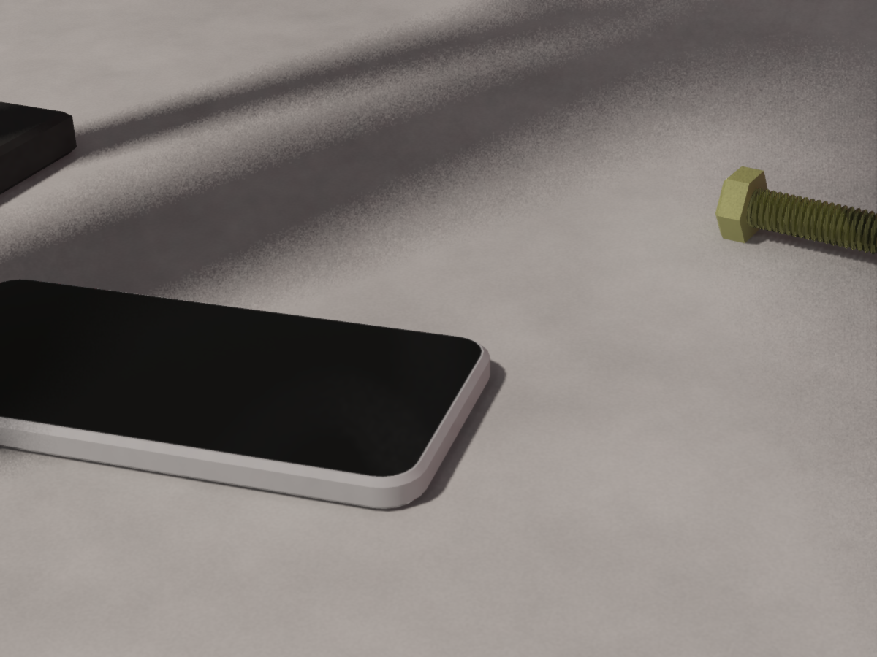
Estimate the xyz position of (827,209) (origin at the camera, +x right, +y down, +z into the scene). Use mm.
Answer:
(109, -33, 445)

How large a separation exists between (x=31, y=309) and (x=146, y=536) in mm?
101

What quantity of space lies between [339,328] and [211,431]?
55 mm

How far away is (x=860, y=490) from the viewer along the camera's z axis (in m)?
0.350

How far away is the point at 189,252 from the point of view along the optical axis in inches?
18.27

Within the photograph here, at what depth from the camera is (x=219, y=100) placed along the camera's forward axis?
1.886 ft

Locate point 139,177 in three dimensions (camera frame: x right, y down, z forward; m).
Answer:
(-0.096, -0.049, 0.514)

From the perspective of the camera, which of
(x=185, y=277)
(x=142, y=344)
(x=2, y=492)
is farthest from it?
(x=185, y=277)

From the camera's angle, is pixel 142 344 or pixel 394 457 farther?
pixel 142 344

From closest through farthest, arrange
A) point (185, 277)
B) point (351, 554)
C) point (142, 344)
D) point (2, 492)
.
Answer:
point (351, 554), point (2, 492), point (142, 344), point (185, 277)

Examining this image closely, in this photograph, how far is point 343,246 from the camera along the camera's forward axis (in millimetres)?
465

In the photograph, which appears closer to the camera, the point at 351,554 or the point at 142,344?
the point at 351,554

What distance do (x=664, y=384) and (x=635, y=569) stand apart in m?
0.076

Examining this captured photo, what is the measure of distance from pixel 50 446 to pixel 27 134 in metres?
0.174

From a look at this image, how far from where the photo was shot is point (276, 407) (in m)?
0.370

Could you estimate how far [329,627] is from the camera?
1.026 feet

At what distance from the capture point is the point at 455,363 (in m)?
0.386

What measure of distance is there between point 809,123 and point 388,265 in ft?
0.569

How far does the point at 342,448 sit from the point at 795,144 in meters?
0.237

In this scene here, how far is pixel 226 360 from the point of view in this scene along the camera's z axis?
0.390 m

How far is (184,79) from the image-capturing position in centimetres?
59.5

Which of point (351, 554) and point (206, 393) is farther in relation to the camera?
point (206, 393)

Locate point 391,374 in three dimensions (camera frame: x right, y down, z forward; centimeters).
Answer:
(-1.1, 1.1, 38.3)
